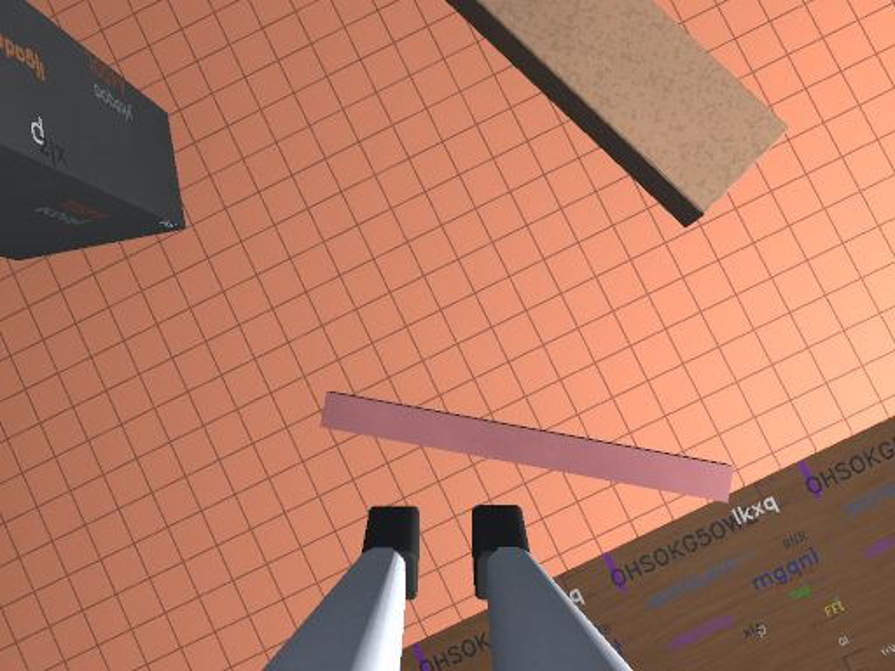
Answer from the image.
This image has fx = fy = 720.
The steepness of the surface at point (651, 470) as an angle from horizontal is 0 degrees.
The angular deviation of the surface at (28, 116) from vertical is 0 degrees.
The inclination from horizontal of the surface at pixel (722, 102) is 0 degrees.
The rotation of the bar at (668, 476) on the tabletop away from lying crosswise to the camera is 10 degrees.
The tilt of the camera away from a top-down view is 4 degrees.
